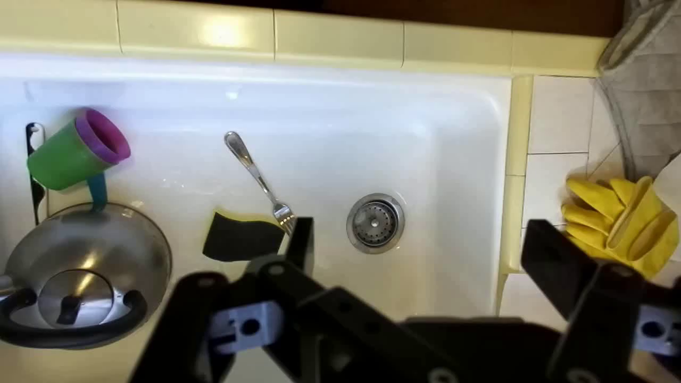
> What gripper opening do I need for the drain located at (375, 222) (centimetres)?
10.9
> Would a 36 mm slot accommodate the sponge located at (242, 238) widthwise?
Nope
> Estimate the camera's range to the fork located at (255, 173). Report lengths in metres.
0.629
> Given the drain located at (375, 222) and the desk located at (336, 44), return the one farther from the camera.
drain
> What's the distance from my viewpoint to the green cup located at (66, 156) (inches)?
19.6
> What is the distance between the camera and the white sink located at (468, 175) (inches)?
25.3
